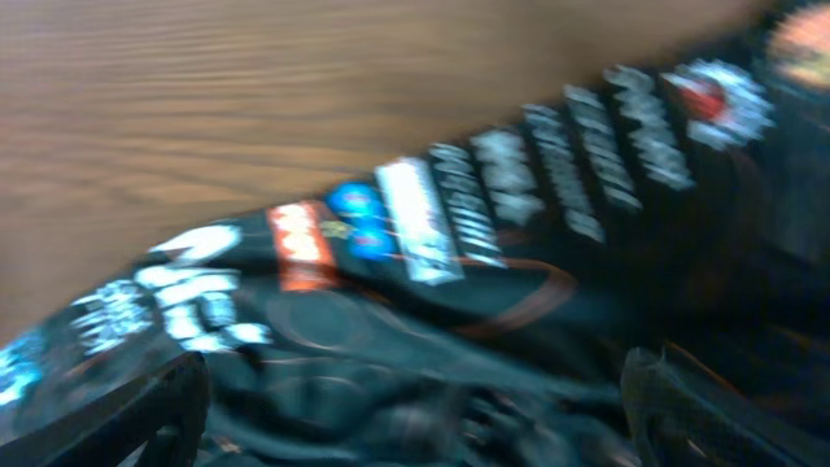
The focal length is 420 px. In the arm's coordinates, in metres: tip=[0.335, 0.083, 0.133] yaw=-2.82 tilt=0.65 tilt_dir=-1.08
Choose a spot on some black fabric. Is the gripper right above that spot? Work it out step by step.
Black fabric: pixel (416, 310)
Going straight down, the gripper lands at: (444, 348)
Error right in the picture ~ -0.015 m
Error up in the picture ~ 0.021 m
Picture right, in the arm's axes = (cos(yaw), sin(yaw)) = (cos(-2.82), sin(-2.82)) = (-0.949, -0.316)
Picture up, in the arm's axes = (-sin(yaw), cos(yaw)) = (0.316, -0.949)
Move = error right * picture right + error up * picture up = -0.015 * (-0.949, -0.316) + 0.021 * (0.316, -0.949) = (0.021, -0.015) m
Target = tip + move = (0.335, 0.083) + (0.021, -0.015) = (0.356, 0.068) m
Length of the move = sqrt(0.021**2 + (-0.015)**2) = 0.026 m
Lined up (within 0.02 m)? 0.026 >= 0.02, so no
